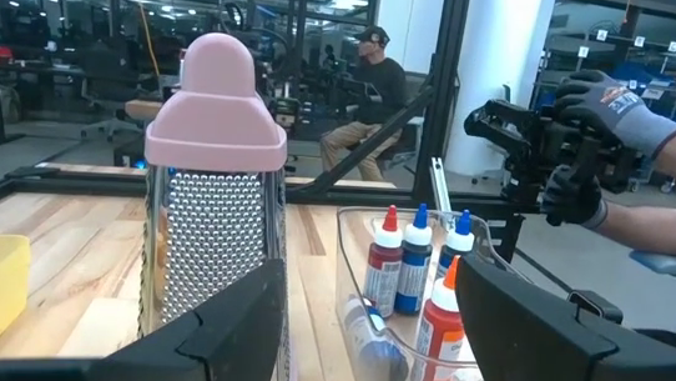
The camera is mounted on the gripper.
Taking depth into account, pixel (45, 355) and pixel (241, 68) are 29.6 centimetres apart.
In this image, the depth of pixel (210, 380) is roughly 5.7 centimetres.
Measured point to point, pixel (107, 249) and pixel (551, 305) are 55.2 centimetres apart.
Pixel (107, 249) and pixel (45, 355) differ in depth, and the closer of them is pixel (45, 355).
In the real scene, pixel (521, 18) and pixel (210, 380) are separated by 461.2 centimetres, point to point.
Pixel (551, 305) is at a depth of 7.5 centimetres.
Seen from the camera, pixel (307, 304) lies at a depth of 44.4 centimetres.
